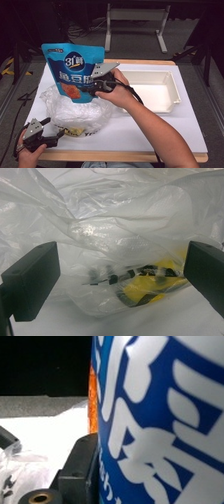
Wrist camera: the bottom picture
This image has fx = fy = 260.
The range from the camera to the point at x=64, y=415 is 27.5 cm.
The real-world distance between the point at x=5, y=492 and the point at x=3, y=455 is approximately 4.9 cm.
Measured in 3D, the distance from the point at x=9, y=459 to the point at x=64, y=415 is 6.7 cm.
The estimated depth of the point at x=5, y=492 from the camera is 27.2 cm.
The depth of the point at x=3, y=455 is 24.8 cm.
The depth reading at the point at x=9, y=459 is 25.1 cm.
